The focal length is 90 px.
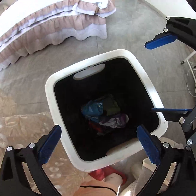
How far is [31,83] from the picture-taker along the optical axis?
1.636 feet

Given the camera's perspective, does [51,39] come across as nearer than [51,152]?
No

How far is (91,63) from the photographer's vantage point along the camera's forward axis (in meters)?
0.184

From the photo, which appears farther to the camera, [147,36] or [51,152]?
[147,36]

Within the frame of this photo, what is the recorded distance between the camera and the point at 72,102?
0.282 m

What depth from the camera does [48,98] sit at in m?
0.161

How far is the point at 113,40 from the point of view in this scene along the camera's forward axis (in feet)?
1.810

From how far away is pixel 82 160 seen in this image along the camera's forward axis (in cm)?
13.6

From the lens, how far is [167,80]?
0.466 metres

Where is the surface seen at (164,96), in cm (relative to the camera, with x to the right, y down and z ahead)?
(39.0, -0.9, 44.0)

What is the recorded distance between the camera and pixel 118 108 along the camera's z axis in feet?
1.347

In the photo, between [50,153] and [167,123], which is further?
[167,123]

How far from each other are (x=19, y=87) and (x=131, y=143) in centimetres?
74.7

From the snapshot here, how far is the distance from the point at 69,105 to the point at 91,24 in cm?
48.4

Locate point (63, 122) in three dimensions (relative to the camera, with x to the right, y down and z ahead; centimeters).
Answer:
(-6.2, 4.3, 15.5)

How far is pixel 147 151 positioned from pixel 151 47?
5.66 inches

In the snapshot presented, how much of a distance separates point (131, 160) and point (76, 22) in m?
0.785
